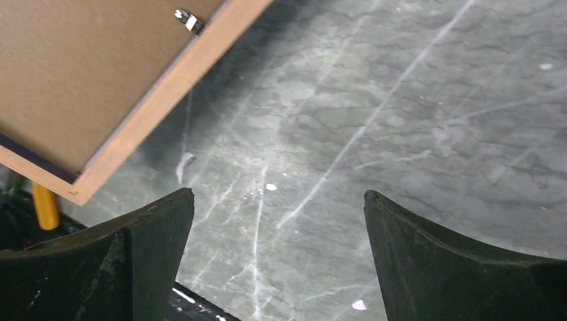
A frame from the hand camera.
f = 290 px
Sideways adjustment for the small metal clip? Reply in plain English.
Relative to the jaws, the side-to-side position of the small metal clip is 5.8 cm left.
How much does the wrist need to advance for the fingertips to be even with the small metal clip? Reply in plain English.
Measured along the approach axis, the fingertips are short of the small metal clip by 9.9 cm.
